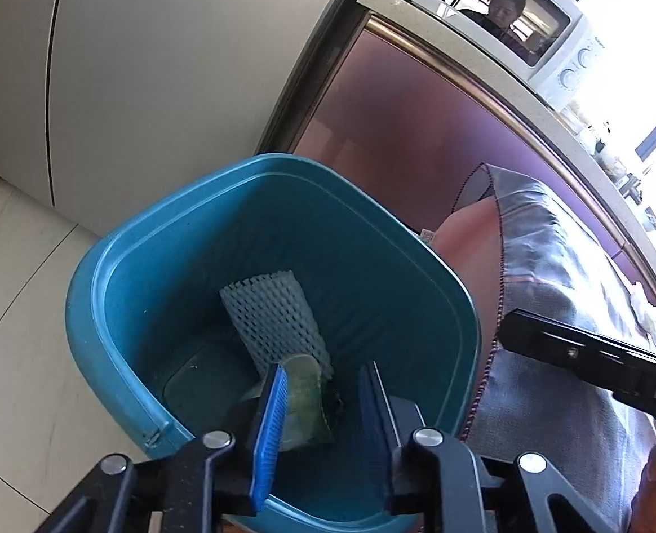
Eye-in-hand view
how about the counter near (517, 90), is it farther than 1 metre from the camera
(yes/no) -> No.
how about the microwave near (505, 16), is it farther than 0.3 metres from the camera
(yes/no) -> Yes.
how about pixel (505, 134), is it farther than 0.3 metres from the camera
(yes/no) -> Yes.
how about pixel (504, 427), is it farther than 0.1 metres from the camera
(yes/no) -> Yes.
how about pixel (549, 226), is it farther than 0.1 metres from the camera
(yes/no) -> Yes.
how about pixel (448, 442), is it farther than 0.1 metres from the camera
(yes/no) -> No.
